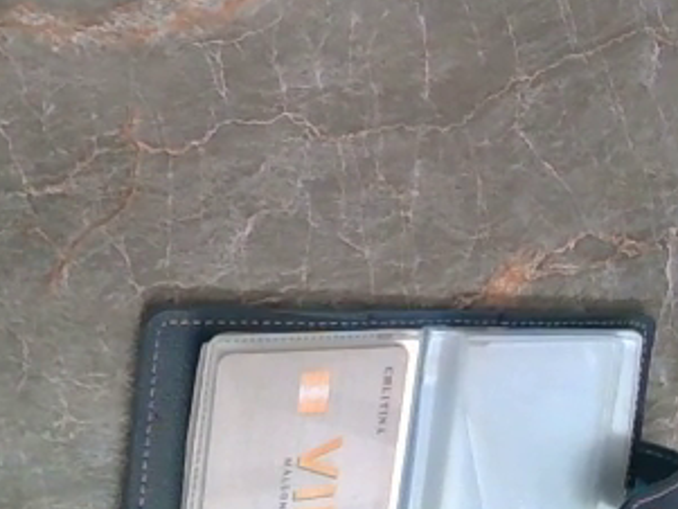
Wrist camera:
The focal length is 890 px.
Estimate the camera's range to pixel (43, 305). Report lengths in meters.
0.199 meters.
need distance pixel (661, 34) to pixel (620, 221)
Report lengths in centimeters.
5.7 centimeters.
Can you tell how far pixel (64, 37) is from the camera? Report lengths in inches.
7.4 inches.
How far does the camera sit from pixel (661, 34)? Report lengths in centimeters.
26.4 centimeters.
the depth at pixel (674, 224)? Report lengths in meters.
0.281 meters.
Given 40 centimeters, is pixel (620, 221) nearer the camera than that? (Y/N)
Y.
